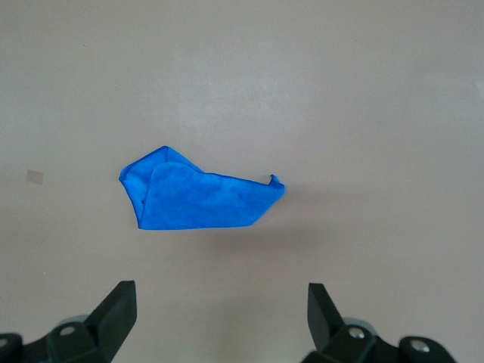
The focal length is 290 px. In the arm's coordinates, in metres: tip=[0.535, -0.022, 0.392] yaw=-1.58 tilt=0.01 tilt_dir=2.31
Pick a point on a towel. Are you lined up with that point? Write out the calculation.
Towel: at (174, 196)
Going straight down, the gripper lands at: (237, 189)
Error right in the picture ~ -0.118 m
Error up in the picture ~ -0.010 m
Picture right, in the arm's axes = (cos(yaw), sin(yaw)) = (cos(-1.58), sin(-1.58)) = (-0.009, -1.000)
Picture up, in the arm's axes = (-sin(yaw), cos(yaw)) = (1.000, -0.009)
Move = error right * picture right + error up * picture up = -0.118 * (-0.009, -1.000) + (-0.010) * (1.000, -0.009) = (-0.009, 0.118) m
Target = tip + move = (0.535, -0.022) + (-0.009, 0.118) = (0.526, 0.096) m
Distance to move = sqrt((-0.009)**2 + 0.118**2) = 0.118 m
Lined up (within 0.02 m)? 0.118 >= 0.02, so no
